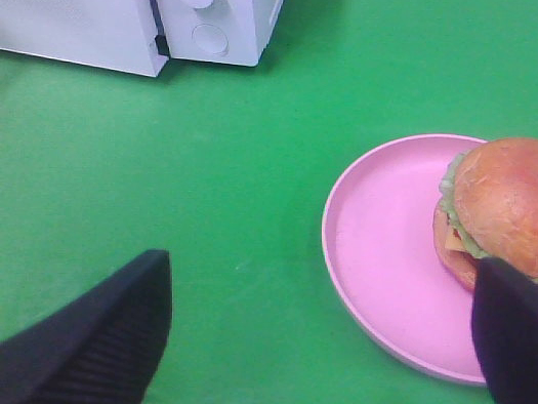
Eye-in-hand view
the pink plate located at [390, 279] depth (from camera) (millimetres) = 381
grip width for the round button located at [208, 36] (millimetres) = 35
